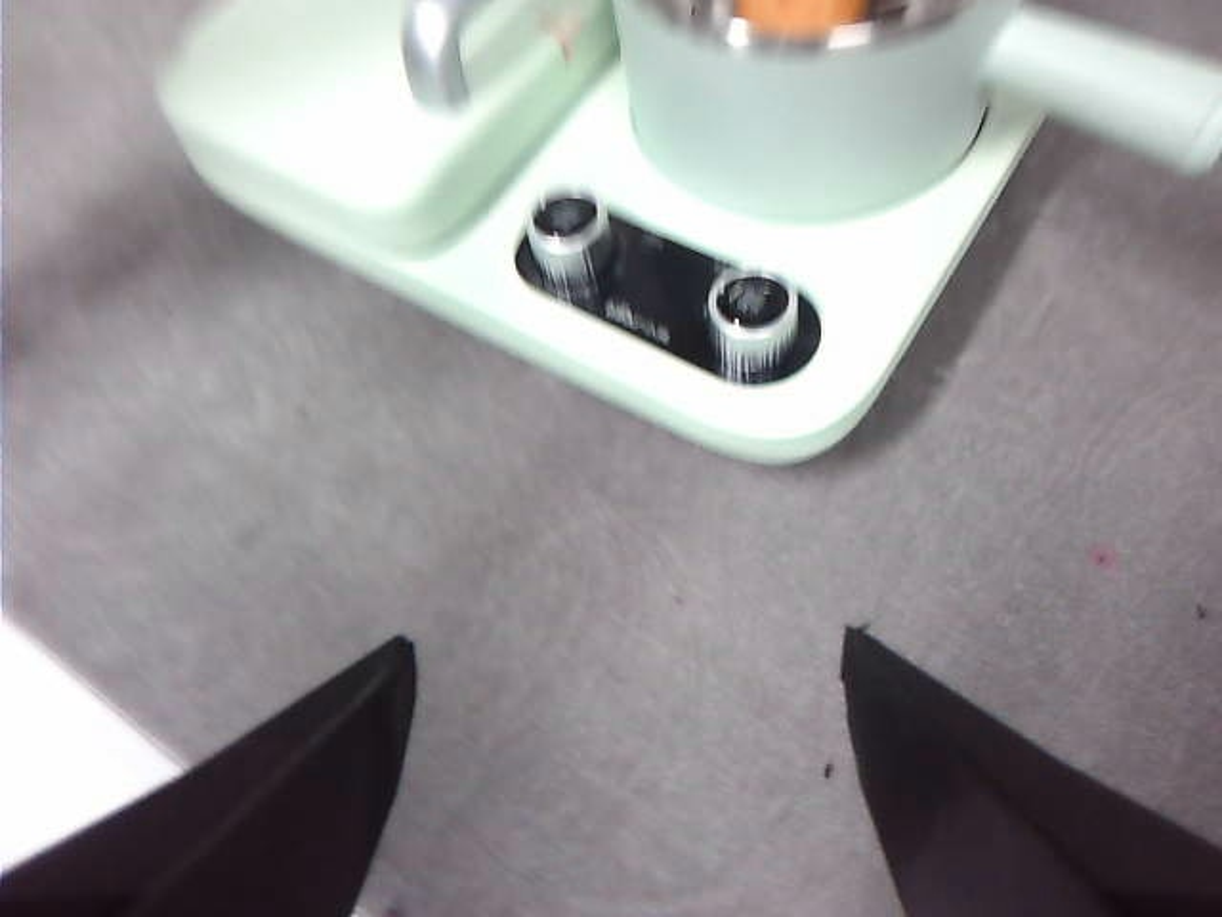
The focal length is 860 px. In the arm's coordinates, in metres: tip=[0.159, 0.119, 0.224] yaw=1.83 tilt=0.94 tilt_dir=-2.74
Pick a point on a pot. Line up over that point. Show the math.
Pot: pixel (825, 125)
Going straight down, the gripper lands at: (735, 858)
Offset right in the picture ~ 0.054 m
Offset up in the picture ~ 0.226 m
Picture right, in the arm's axes = (cos(yaw), sin(yaw)) = (cos(1.83), sin(1.83)) = (-0.256, 0.967)
Picture up, in the arm's axes = (-sin(yaw), cos(yaw)) = (-0.967, -0.256)
Move = offset right * picture right + offset up * picture up = 0.054 * (-0.256, 0.967) + 0.226 * (-0.967, -0.256) = (-0.232, -0.006) m
Target = tip + move = (0.159, 0.119) + (-0.232, -0.006) = (-0.073, 0.113) m
Length of the move = sqrt((-0.232)**2 + (-0.006)**2) = 0.232 m
Lined up already (within 0.02 m)? 0.232 >= 0.02, so no
